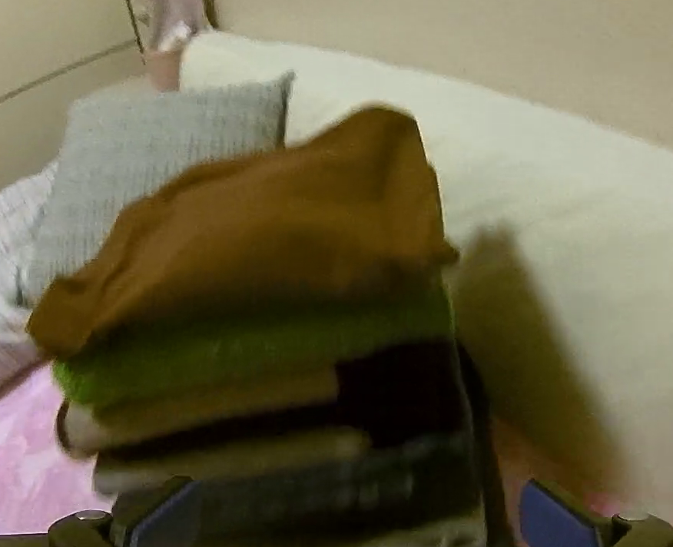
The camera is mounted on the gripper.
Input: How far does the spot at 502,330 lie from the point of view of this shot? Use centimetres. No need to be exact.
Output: 55 centimetres
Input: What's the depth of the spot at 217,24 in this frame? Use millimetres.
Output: 1562 millimetres
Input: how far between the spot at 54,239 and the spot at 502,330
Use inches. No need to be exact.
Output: 28 inches
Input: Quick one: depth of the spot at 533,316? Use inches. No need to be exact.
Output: 20 inches
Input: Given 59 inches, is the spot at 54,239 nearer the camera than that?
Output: yes
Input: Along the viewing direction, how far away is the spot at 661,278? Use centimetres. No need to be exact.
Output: 41 centimetres
